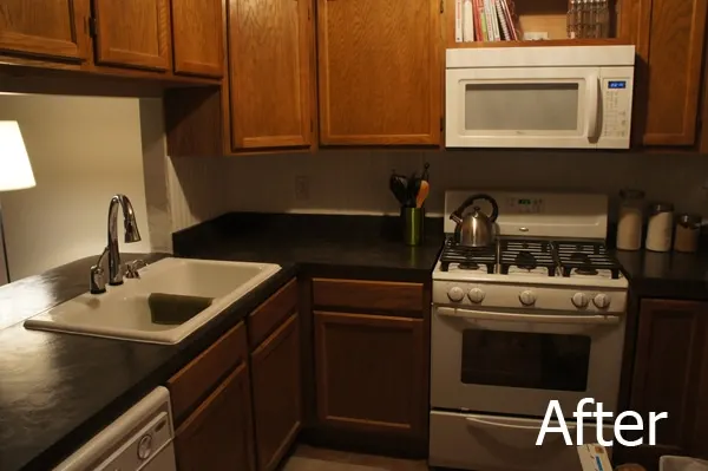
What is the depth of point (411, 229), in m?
2.535
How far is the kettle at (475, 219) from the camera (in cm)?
243.0
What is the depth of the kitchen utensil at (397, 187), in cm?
256.6
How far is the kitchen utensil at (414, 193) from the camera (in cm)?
254.7
